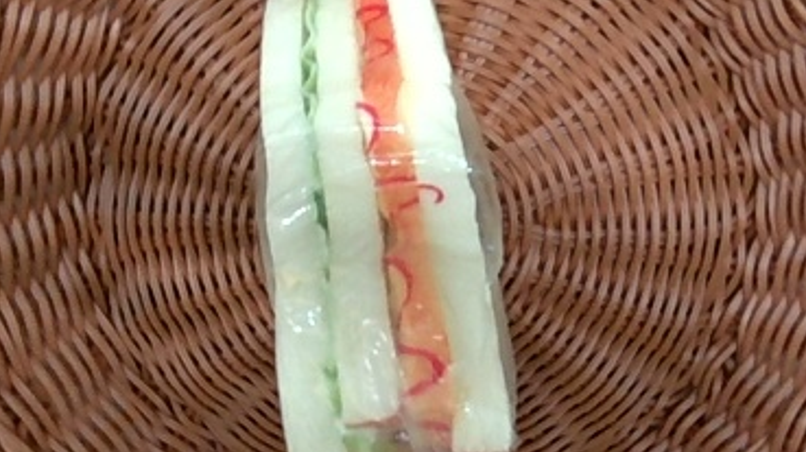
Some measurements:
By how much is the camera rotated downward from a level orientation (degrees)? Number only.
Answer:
77
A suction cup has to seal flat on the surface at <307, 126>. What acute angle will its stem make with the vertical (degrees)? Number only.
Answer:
43
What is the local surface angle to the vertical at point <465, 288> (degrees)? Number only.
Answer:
47
